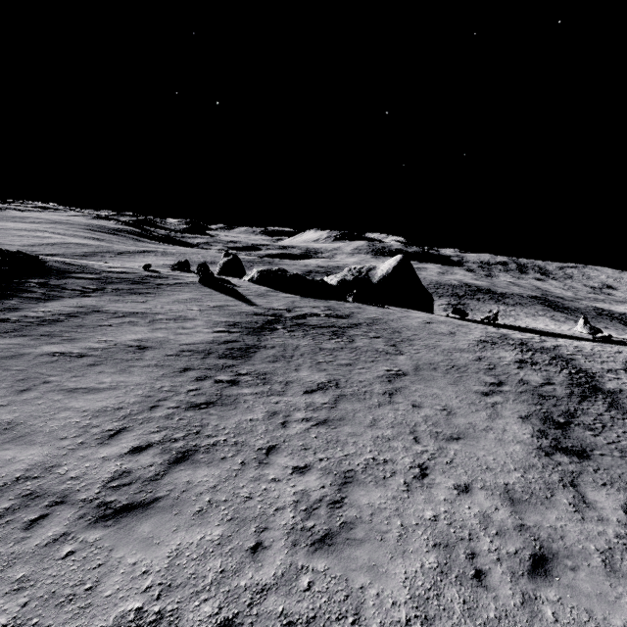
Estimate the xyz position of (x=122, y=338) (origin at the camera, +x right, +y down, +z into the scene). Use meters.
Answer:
(-8.94, 1.17, 14.71)

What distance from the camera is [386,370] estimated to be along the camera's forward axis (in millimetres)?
14883

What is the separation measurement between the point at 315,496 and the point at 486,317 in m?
36.5

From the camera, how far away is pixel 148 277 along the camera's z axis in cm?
2672

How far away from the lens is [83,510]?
241 inches

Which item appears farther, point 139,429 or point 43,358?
point 43,358

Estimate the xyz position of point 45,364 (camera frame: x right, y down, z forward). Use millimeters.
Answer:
(-9842, 1889, 11516)

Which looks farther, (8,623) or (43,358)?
(43,358)

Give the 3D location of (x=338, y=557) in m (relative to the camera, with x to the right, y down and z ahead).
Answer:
(0.46, 4.51, 5.78)

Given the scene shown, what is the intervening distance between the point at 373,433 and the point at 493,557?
414 cm

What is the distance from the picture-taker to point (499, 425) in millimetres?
11141

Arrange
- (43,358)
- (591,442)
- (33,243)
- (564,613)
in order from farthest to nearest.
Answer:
(33,243), (43,358), (591,442), (564,613)

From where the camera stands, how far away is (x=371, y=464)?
8375mm

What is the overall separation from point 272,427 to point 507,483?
6.56m

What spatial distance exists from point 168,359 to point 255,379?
13.1 ft

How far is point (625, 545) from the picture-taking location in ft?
22.2

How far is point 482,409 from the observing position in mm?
12234

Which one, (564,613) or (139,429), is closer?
(564,613)

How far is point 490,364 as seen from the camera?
17.3 meters

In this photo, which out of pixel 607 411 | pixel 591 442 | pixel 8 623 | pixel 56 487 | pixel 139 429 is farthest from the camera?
pixel 607 411

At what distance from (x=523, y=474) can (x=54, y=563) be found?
35.1 ft

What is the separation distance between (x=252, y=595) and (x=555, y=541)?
20.9 ft

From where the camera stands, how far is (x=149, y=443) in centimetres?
820
